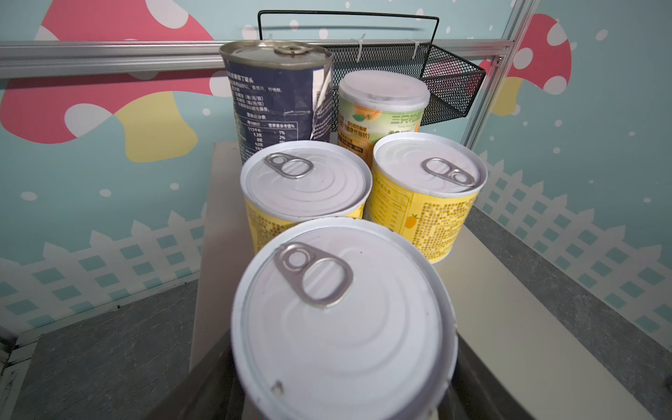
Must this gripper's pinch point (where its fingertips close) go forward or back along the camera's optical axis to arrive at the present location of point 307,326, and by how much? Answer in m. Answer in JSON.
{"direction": "back", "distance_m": 0.019}

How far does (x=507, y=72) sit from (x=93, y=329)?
113.1 centimetres

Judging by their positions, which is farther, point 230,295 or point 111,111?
point 111,111

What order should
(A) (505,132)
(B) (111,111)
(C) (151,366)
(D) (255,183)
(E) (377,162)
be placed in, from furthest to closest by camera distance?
(A) (505,132), (C) (151,366), (B) (111,111), (E) (377,162), (D) (255,183)

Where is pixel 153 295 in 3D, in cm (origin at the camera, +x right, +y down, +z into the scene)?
(-39.9, 18.5, 49.9)

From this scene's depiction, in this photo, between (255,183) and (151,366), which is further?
(151,366)

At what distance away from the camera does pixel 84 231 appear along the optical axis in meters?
0.41

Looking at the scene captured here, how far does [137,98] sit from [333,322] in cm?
45.1

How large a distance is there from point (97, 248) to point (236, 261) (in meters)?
0.47

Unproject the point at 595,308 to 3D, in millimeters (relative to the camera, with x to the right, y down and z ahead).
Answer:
(602, 234, 554)

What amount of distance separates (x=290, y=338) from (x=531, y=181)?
2.775ft

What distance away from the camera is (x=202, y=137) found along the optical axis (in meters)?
0.42

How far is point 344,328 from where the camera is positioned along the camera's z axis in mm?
76

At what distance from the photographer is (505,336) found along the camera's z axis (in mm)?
138

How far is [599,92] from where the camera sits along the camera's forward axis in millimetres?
526

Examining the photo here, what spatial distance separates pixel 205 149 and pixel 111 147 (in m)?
0.13

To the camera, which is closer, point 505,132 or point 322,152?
point 322,152

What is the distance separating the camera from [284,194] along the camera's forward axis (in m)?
0.12

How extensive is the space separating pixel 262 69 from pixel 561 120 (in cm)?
76.9

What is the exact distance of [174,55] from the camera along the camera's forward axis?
0.33 m

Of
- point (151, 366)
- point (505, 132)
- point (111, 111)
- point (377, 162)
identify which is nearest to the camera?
point (377, 162)

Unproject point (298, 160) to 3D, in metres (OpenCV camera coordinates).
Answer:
(-0.026, -0.025, 0.148)

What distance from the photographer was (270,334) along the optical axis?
72mm

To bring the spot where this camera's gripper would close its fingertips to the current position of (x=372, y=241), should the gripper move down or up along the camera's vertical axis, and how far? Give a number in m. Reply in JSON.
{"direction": "up", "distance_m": 0.035}

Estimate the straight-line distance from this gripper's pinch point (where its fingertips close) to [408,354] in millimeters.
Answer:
32

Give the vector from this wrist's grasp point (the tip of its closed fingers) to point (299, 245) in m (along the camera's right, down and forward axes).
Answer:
(-0.016, -0.034, 0.003)

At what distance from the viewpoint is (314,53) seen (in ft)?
0.55
